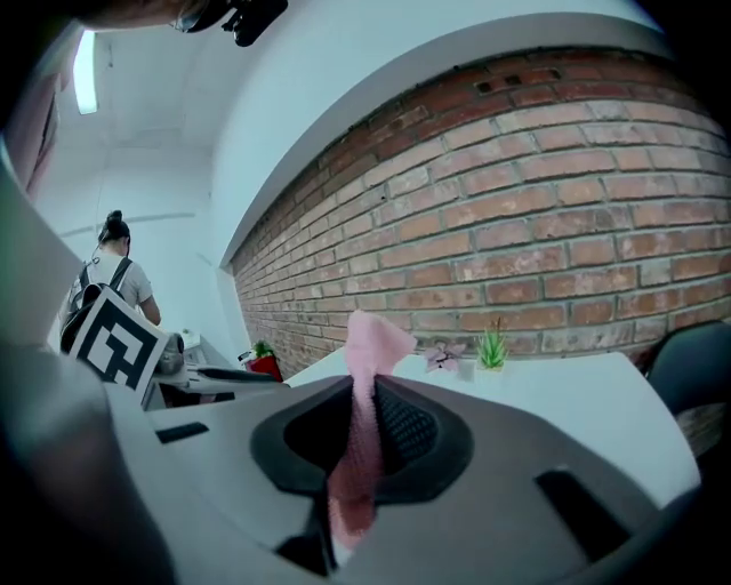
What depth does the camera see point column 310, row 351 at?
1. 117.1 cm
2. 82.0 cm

2. 82.0 cm

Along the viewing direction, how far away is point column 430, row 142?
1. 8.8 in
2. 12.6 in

2. 12.6 in

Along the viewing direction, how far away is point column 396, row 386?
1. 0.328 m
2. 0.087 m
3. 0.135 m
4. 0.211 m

2. 0.087 m

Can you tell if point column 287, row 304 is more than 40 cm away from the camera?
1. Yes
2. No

1. Yes

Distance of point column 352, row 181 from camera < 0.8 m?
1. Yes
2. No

1. Yes

